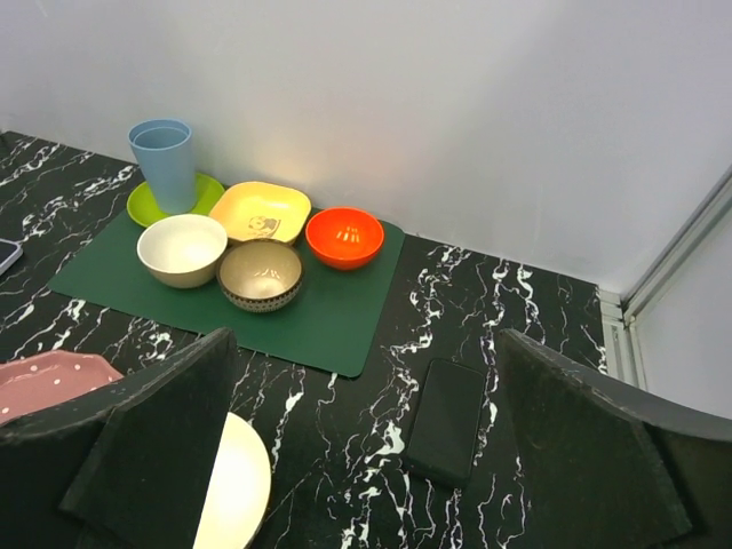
Estimate the distance from the camera to the point at <607, 20>. Use centimeters. Answer in a sentence. Answer: The distance between the lens and the point at <607, 20> is 47.8cm.
How far is the point at <243, 206> from me, looking through this camera, in centimeters? Answer in a sentence. Answer: The point at <243, 206> appears at a camera distance of 73.3cm.
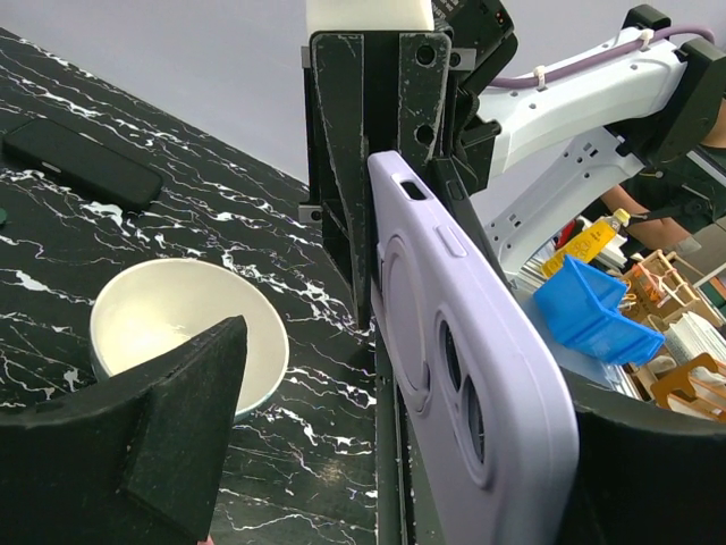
Estimate the distance from the camera to the point at <106, 91>. Use centimeters. Answer in a sentence. Answer: The distance between the lens and the point at <106, 91> is 62.5cm.
How far is the point at <526, 48> from me, looking through this camera, in centimeters? Answer in a sentence. Answer: The point at <526, 48> appears at a camera distance of 68.7cm.
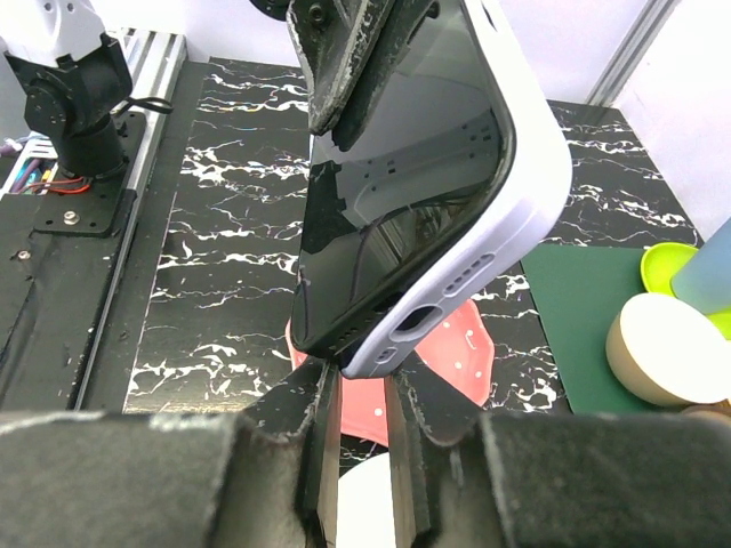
Estimate the distance from the camera to the point at <40, 183>. Use centimeters. Answer in a sentence. Answer: The distance between the lens and the point at <40, 183> is 47.4cm.
How far is the point at <352, 283> from me, looking through this camera, in centimeters? Answer in a sentence. Answer: The point at <352, 283> appears at a camera distance of 9.4cm.
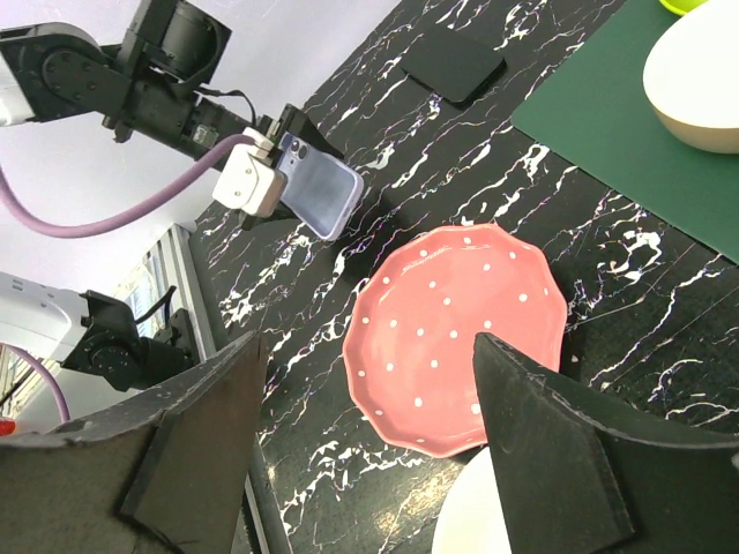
Estimate the distance from the camera to the point at <188, 456>. Use centimeters. Answer in a sentence. Answer: The distance between the lens and the point at <188, 456> is 8.7cm.
How far is the point at <618, 88> from me, looking through this camera, in centimeters? Answer in a sentence. Answer: The point at <618, 88> appears at a camera distance of 39.0cm.
